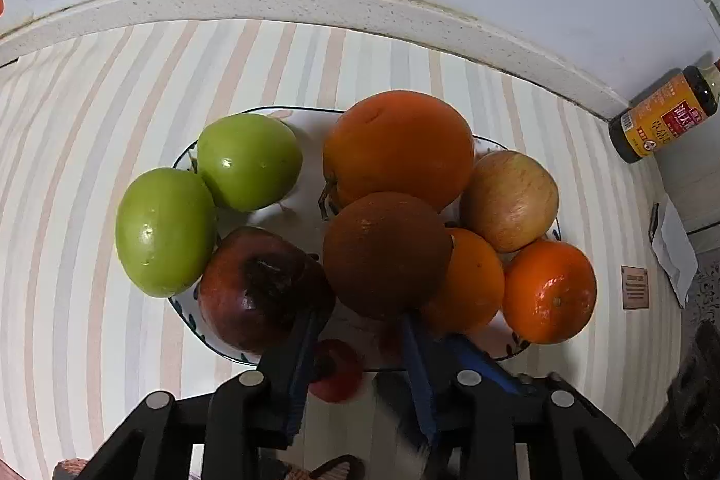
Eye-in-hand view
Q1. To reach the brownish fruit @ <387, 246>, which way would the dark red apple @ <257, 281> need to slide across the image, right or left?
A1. right

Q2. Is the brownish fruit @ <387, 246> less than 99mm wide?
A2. yes

